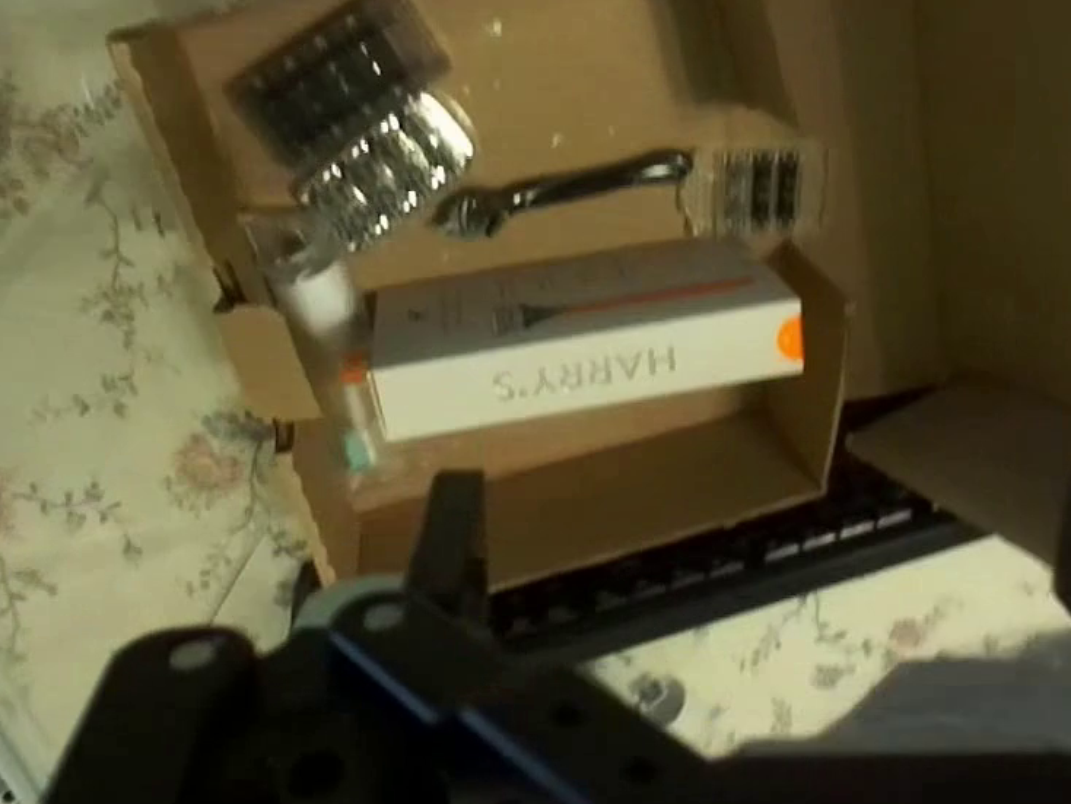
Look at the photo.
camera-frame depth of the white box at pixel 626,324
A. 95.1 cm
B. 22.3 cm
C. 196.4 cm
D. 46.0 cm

D

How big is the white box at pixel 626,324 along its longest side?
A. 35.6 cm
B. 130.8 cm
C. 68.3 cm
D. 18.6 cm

D

